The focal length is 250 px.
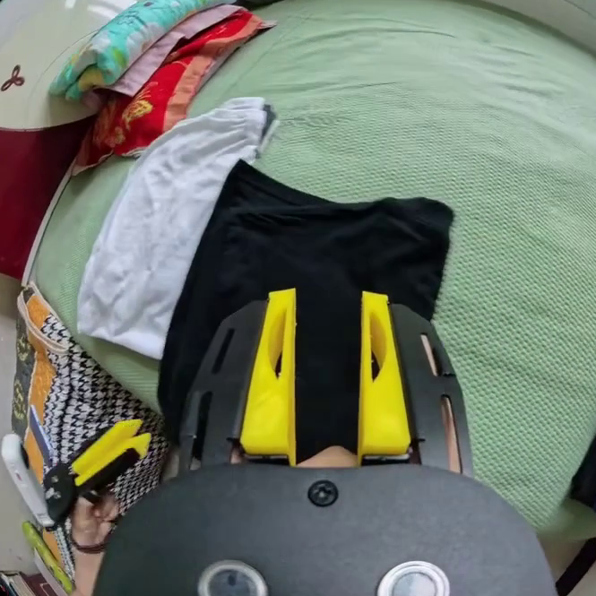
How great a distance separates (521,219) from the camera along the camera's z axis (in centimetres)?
20.5

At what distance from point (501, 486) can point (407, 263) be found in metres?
0.260

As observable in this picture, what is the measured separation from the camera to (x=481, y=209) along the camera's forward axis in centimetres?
22.3

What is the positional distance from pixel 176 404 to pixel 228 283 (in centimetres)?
16.2

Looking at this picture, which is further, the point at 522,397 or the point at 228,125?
the point at 228,125

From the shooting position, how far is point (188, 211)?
11.43 inches

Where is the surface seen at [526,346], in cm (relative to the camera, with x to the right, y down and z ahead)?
(22.8, 4.8, 18.1)

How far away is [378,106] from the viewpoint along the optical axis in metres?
0.292

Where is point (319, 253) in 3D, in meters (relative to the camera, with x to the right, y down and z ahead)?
(0.022, -0.048, 0.263)

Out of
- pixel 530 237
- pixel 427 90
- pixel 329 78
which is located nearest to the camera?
pixel 530 237

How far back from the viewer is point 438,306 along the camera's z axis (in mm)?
219

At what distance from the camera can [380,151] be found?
0.895 feet

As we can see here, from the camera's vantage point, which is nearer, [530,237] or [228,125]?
[530,237]

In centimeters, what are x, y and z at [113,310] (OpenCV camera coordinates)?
(-27.7, 1.7, 32.2)

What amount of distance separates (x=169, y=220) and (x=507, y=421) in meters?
0.452

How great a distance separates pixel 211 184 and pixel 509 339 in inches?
14.89

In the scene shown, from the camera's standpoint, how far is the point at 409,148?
26.4 cm

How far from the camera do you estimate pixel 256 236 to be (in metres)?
0.279

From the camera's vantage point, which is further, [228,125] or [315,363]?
[228,125]

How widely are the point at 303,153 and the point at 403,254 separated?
193 mm

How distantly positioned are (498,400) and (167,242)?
0.415 metres

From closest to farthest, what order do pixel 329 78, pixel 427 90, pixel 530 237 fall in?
pixel 530 237 → pixel 427 90 → pixel 329 78

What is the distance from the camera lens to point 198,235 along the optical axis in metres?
0.285
